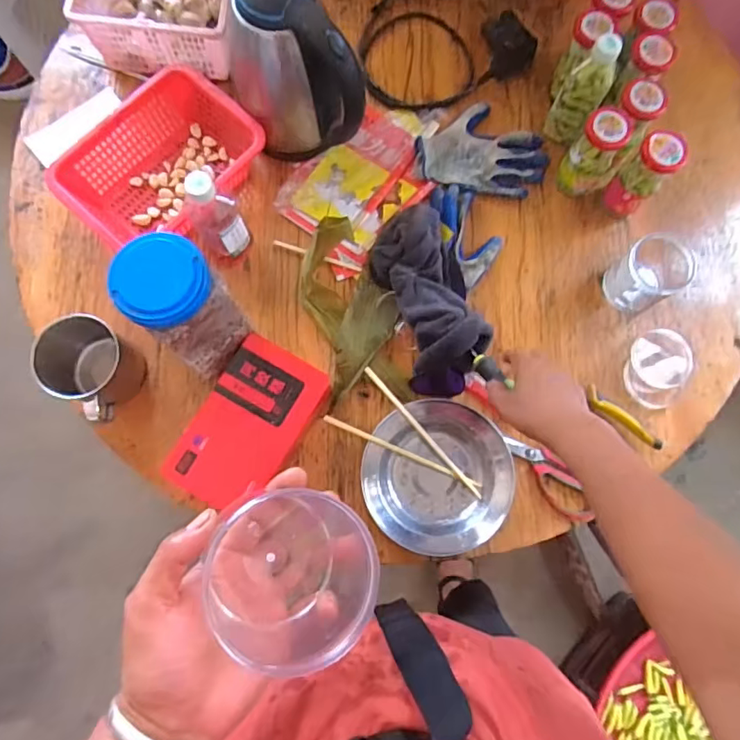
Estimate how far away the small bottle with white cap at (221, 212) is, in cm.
67.4
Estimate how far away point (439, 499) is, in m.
0.655
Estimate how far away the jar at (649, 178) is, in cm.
71.1
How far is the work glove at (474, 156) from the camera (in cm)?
77.3
